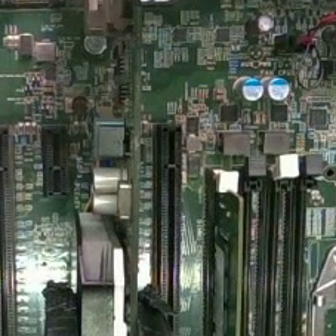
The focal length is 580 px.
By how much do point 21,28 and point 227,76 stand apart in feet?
0.254

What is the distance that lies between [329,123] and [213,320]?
8.6 cm

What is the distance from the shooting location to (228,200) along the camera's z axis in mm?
218

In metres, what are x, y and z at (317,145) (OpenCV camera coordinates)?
(0.055, -0.009, 0.229)

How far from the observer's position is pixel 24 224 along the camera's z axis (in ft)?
0.703

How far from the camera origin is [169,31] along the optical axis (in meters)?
0.213

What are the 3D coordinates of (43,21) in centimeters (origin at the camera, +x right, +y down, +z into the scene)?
(-4.5, -5.3, 20.4)

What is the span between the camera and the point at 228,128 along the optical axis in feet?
0.728

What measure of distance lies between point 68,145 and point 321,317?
11.9 cm

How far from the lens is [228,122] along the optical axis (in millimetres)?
222

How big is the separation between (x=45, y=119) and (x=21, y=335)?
0.083 m

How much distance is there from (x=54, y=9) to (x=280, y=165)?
3.82 inches

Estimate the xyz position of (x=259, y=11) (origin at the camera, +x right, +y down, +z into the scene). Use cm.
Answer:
(3.3, -5.7, 21.6)

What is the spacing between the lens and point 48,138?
20.8 cm

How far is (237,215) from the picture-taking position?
0.712ft

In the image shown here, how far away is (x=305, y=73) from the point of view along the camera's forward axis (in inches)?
8.80

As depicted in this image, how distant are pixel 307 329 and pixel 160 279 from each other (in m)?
0.062

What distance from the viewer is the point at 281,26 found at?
8.58 inches
